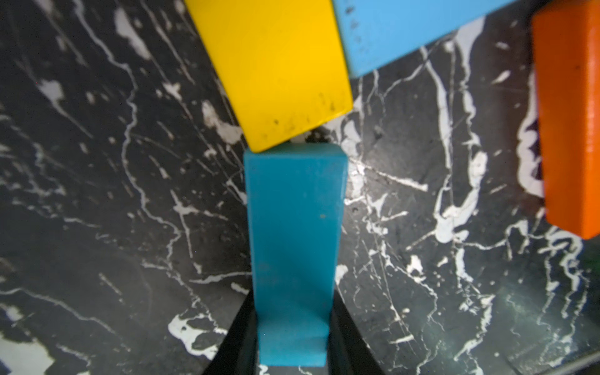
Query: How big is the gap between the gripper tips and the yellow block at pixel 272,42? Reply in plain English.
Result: Distance from the fingertips to the yellow block at pixel 272,42: 3.7 inches.
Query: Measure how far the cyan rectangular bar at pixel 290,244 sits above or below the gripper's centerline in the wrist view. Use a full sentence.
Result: In end-effector coordinates, the vertical delta from the gripper's pointing axis to the cyan rectangular bar at pixel 290,244 is 1.6 inches up.
